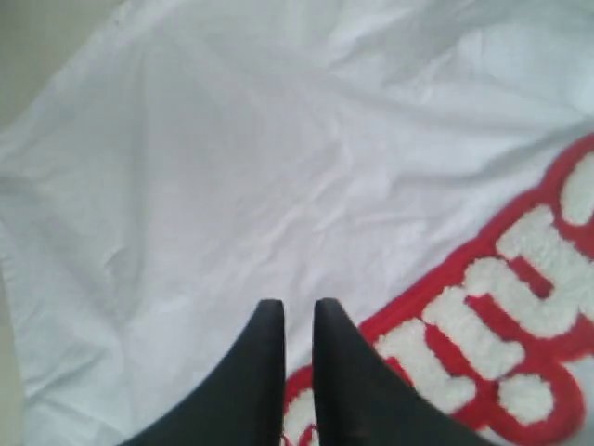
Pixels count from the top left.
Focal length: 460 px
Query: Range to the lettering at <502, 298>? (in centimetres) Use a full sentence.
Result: From the viewpoint of this photo, the lettering at <502, 298> is 20.2 cm away.
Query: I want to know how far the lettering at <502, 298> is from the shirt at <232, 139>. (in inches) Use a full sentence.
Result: The lettering at <502, 298> and the shirt at <232, 139> sit about 7.6 in from each other.
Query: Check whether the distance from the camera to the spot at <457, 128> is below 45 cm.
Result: Yes.
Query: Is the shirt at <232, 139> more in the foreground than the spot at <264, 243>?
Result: No.
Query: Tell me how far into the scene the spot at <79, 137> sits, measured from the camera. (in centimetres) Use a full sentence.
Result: The z-distance from the camera to the spot at <79, 137> is 39.0 cm.
